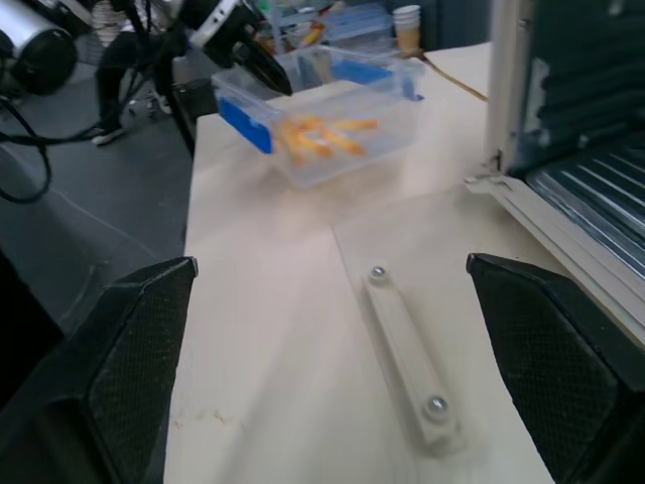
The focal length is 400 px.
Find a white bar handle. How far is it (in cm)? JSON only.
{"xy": [403, 368], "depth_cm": 23.4}
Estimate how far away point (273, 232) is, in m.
0.39
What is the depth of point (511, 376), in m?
0.08
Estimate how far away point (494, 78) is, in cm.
28.8
